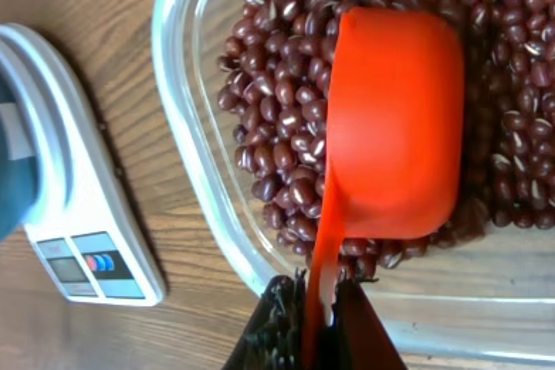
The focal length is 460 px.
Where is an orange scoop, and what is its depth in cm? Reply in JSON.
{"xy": [395, 99], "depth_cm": 9.6}
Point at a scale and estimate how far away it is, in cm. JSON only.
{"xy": [85, 237], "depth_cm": 32.7}
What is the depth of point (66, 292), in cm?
39.7
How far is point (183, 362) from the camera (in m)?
0.341
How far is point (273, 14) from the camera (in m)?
0.131
